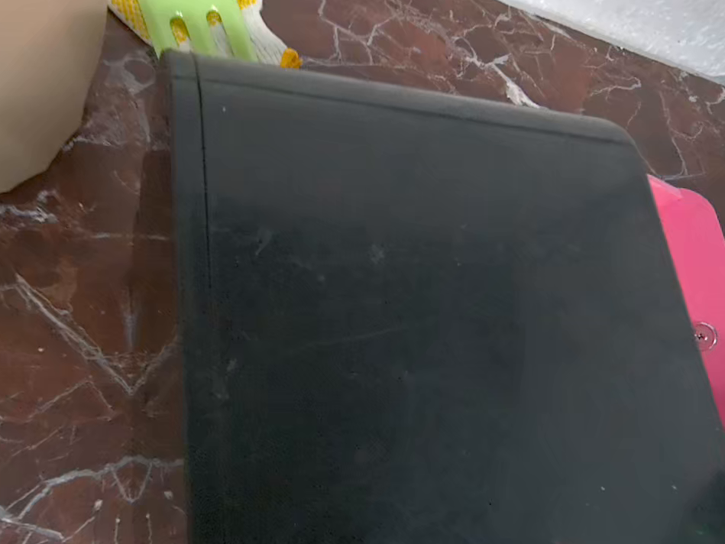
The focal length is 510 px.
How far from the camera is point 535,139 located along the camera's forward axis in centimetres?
20.3

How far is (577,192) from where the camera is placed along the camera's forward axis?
205 millimetres

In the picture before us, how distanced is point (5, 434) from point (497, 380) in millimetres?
242

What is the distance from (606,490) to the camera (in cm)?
16.8

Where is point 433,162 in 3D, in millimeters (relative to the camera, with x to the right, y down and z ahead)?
(22, -34, 175)

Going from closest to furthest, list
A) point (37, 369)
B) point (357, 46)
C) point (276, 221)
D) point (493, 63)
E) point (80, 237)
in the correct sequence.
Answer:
1. point (276, 221)
2. point (37, 369)
3. point (80, 237)
4. point (357, 46)
5. point (493, 63)

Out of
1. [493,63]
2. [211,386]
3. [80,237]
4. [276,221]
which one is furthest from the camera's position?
[493,63]

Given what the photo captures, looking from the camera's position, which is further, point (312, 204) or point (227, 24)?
point (227, 24)

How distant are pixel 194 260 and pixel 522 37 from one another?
0.503m

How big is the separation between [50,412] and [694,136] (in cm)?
67.3

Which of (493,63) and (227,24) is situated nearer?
(227,24)

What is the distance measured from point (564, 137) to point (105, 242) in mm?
247

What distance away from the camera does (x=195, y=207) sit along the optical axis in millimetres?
130

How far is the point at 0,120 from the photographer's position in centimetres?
20.1

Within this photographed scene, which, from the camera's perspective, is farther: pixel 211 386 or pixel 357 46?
pixel 357 46

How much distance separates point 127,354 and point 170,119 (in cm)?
18.6

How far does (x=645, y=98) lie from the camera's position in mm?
603

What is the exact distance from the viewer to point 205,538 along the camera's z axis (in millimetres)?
108

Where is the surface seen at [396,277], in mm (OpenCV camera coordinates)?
(9, 2, 154)

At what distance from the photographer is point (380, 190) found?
16.1 cm

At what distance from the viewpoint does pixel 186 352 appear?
0.118 meters

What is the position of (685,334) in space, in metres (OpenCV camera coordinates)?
(0.116, 0.022, 0.208)

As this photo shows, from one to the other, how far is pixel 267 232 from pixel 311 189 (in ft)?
0.064
